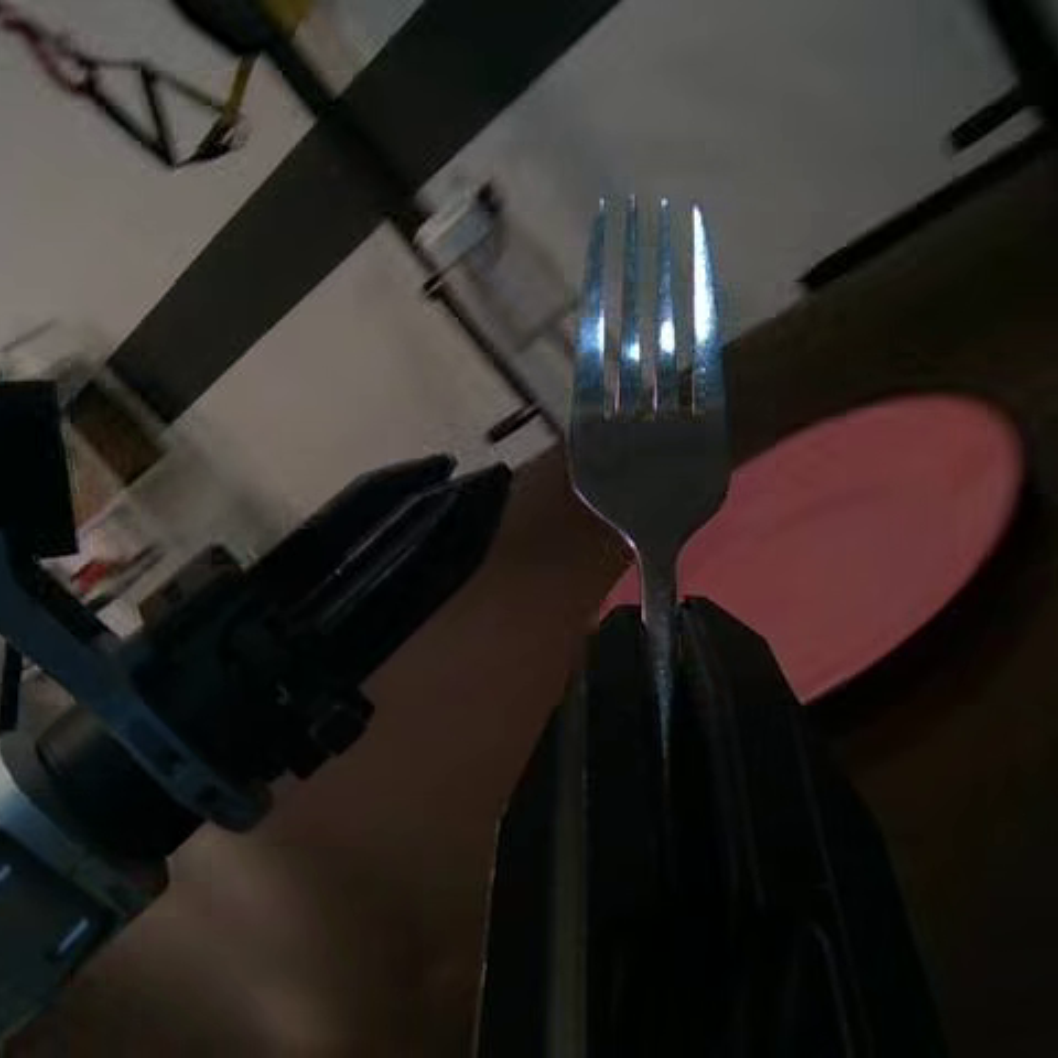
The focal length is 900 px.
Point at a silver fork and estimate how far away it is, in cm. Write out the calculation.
Pixel: (649, 461)
Opposite edges: (573, 481), (727, 472)
Apparent size = sqrt((727 - 573)^2 + (481 - 472)^2) = 154 px
Physical size: about 2.1 cm
Depth = focal length * physical size / apparent size = 900 * 2.1 / 154 = 12.3 cm
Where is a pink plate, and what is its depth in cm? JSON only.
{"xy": [851, 530], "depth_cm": 38.9}
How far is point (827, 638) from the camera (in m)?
0.338
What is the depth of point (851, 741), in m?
0.295
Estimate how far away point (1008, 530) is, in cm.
32.5
